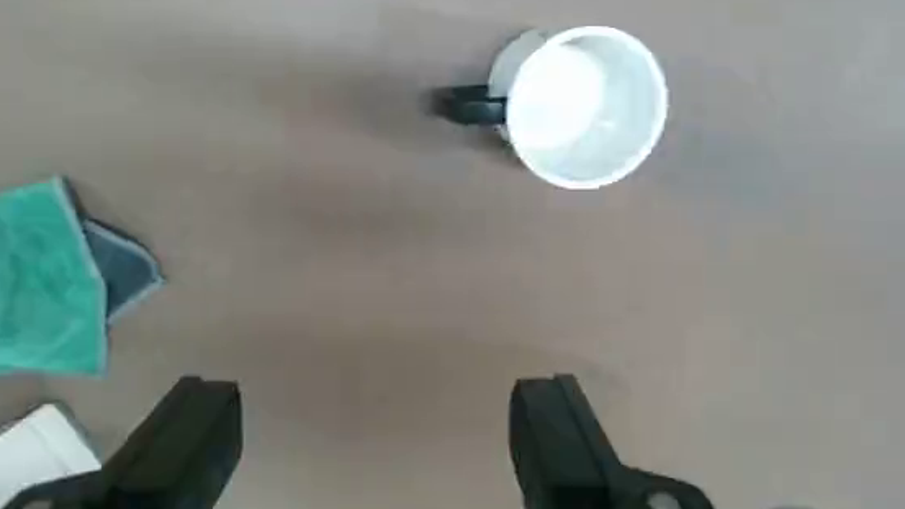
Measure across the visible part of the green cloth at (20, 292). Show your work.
Actual size ≈ 12.3 cm
Endpoints: (14, 190), (26, 371)
Size in pixels = √((26 − 14)² + (371 − 190)²) = 181 px
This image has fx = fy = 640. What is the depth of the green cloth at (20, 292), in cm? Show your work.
Depth = focal length × actual size / size in pixels = 640 × 12.3 / 181 = 43.5 cm
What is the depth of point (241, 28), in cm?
41.5
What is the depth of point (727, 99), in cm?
46.0
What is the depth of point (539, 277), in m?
0.486
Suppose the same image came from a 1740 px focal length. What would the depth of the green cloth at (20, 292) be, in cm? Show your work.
Depth = focal length × actual size / size in pixels = 1740 × 12.3 / 181 = 118.2 cm
